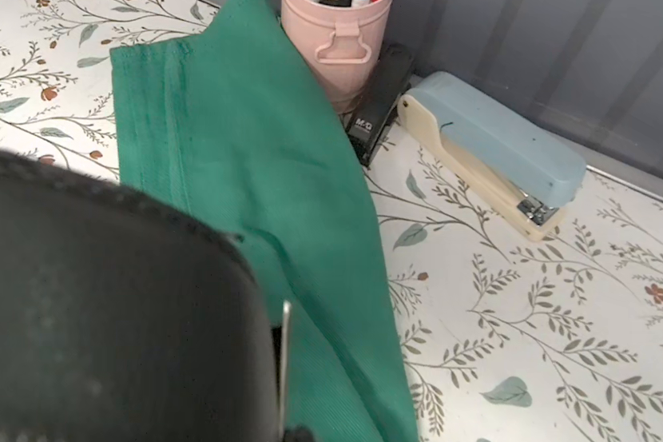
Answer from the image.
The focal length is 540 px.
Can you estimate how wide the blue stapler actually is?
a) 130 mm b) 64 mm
b)
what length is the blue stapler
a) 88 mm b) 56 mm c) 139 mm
c)
